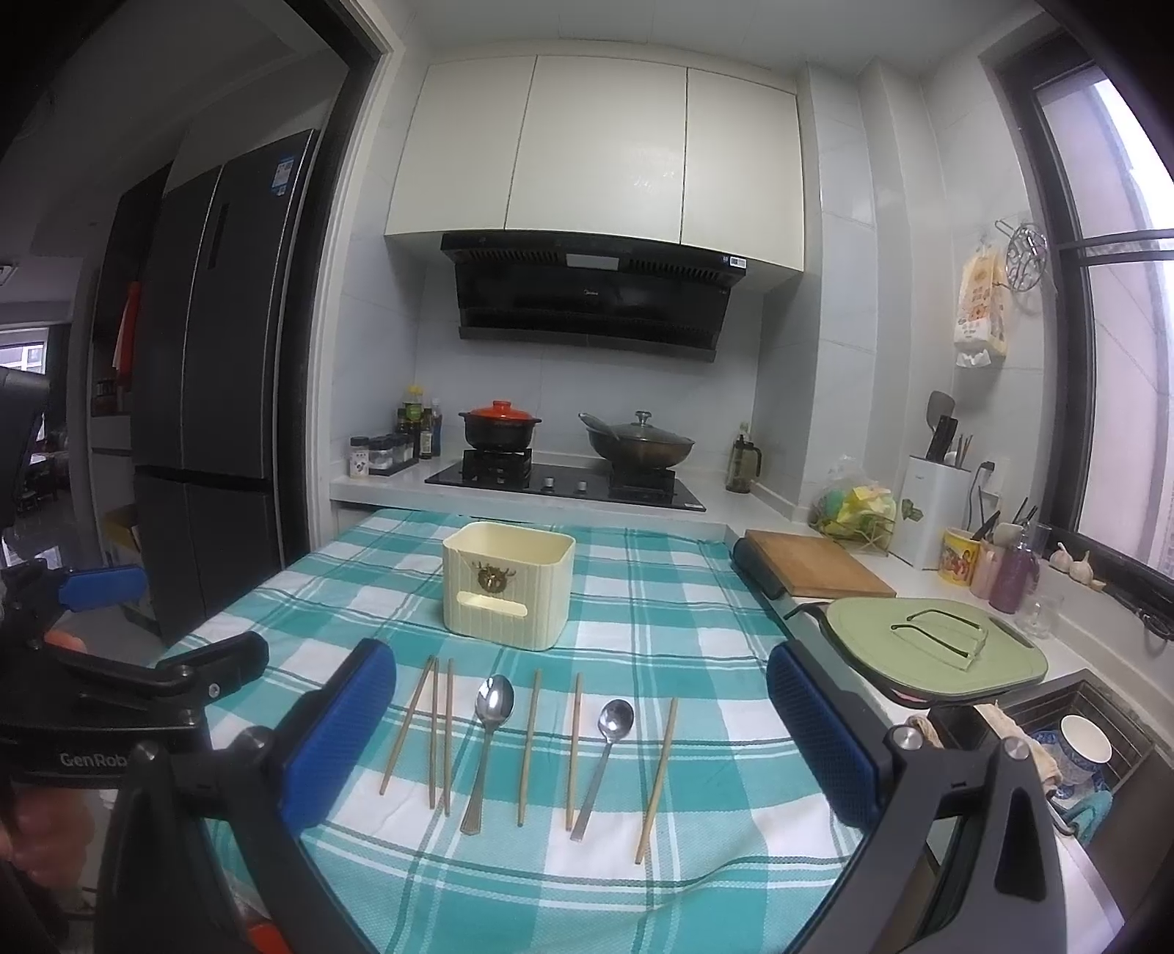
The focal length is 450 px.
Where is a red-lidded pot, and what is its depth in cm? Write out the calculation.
Location: (499, 428)
Endpoints: (464, 426), (533, 426)
Size in pixels = 533 - 464 = 69 px
Physical size ≈ 20.2 cm
Distance = focal length * physical size / size in pixels = 450 * 20.2 / 69 = 131.7 cm
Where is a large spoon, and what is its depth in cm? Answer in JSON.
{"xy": [495, 697], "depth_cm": 43.0}
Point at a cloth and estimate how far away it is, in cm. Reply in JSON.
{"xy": [748, 849], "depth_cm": 26.7}
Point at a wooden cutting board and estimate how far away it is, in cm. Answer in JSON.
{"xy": [808, 564], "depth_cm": 73.5}
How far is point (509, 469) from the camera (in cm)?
129.6
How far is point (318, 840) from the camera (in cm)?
22.7
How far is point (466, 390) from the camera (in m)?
1.551
